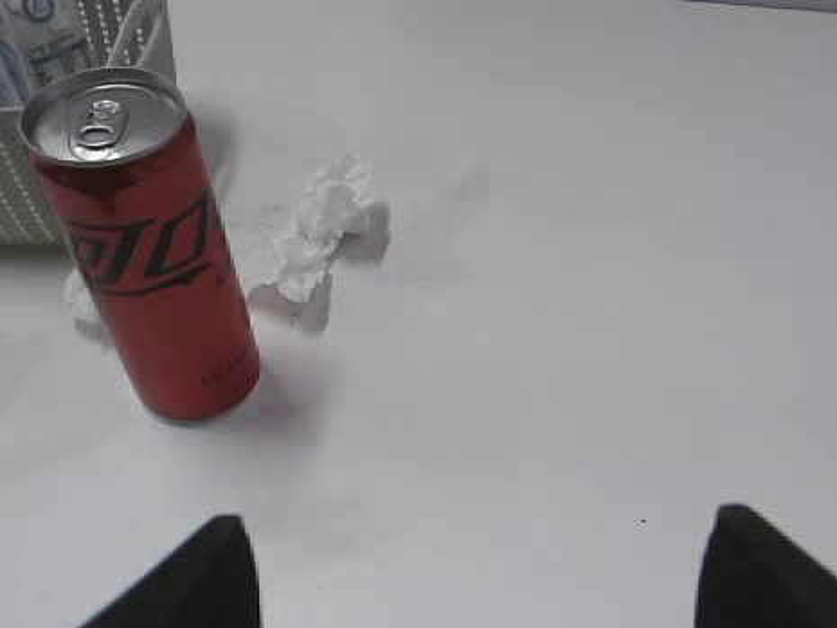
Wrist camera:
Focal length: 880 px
Q: Sideways move to line up with the can @ column 112, row 134, please.
1) left: 5 inches
2) right: 5 inches
A: 1
Q: To aim the TCP right at the can @ column 112, row 134, is that up or down in the image?
1) up
2) down
A: 1
Q: What is the distance between the camera and the can @ column 112, row 134?
1) 16 inches
2) 11 inches
A: 2
